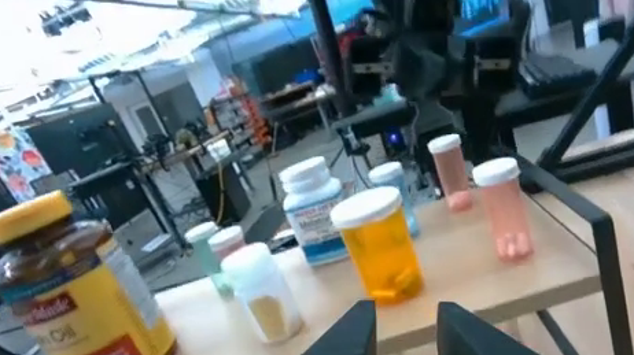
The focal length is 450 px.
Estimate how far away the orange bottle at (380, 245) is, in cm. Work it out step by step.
Physical size ≈ 4.3 cm
Edge pixels: (350, 254), (411, 238)
Apparent size = √((411 - 350)² + (254 - 238)²) = 63 px
Depth = focal length × physical size / apparent size = 450 × 4.3 / 63 = 30.7 cm
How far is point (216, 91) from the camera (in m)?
4.62
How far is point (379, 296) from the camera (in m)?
0.32
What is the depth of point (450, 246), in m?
0.38
